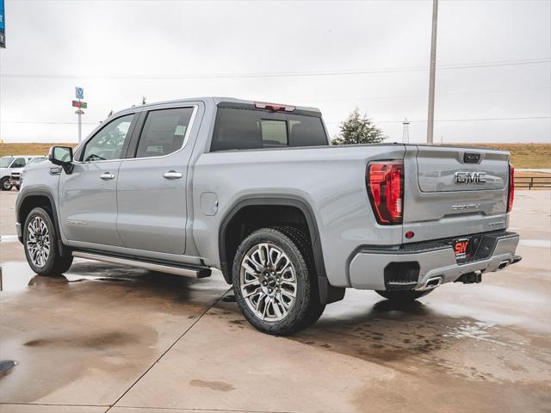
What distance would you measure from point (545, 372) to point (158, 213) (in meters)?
3.41

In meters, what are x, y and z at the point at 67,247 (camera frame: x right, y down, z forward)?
(-2.39, 0.47, 6.81)

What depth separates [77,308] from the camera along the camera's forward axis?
5.54 metres

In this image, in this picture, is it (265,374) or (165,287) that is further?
(165,287)

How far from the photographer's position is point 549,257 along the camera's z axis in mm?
8922

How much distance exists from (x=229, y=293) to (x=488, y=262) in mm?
2760

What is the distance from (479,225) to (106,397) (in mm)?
3026

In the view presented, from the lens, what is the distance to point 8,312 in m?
5.34

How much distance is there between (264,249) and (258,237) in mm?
107

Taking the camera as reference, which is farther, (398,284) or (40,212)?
(40,212)

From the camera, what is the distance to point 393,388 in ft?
11.9

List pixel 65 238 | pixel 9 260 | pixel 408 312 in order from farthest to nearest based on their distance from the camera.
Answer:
1. pixel 9 260
2. pixel 65 238
3. pixel 408 312

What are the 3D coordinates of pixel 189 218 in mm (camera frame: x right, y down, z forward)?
(-753, 102, 5207)

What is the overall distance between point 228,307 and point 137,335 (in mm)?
1182

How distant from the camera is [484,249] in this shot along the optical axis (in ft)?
15.2

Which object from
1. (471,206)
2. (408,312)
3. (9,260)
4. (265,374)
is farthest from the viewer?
(9,260)

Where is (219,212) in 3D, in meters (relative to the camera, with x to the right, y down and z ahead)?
(-0.47, 0.05, 4.94)

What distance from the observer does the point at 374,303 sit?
19.5 ft

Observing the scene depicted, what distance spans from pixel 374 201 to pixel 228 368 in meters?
1.48

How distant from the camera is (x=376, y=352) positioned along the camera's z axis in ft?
14.3

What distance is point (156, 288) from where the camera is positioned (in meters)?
6.48

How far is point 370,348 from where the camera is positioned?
14.6 feet

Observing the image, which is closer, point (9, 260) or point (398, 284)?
point (398, 284)
